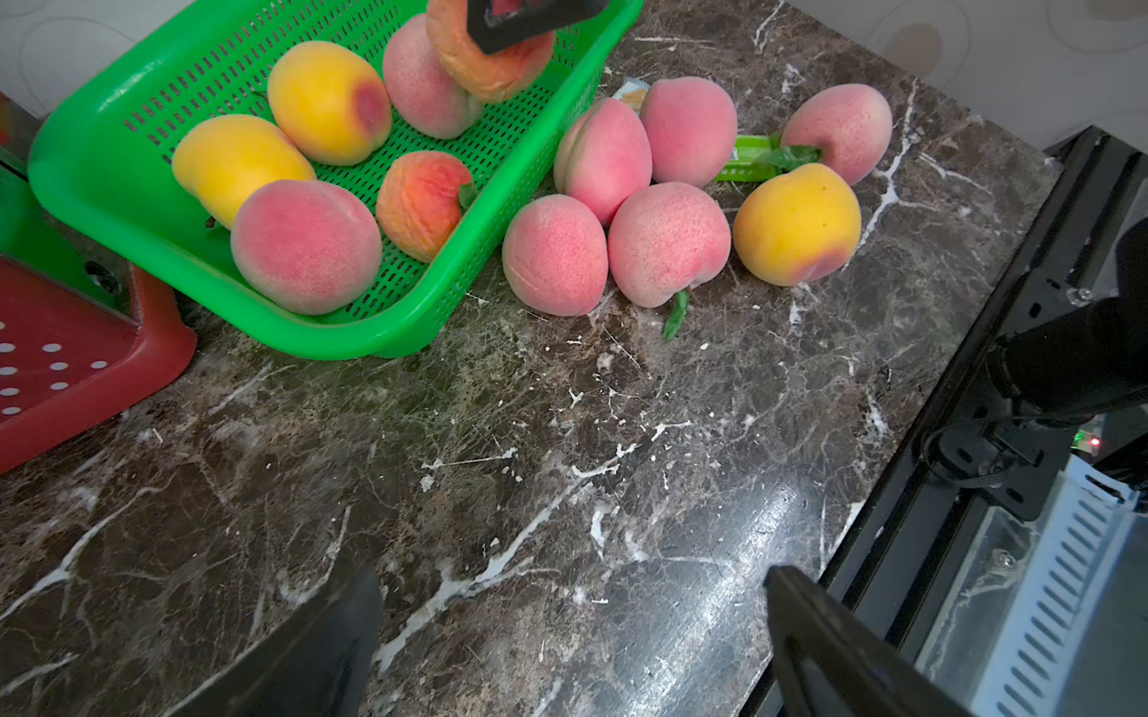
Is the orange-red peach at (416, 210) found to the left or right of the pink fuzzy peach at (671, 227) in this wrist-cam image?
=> Left.
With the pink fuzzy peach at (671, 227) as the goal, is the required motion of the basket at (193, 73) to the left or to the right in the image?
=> Right.
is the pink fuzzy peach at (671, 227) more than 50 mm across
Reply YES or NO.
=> YES.
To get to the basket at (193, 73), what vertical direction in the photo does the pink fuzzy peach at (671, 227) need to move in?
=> Up.
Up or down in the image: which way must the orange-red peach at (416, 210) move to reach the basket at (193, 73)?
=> Up.
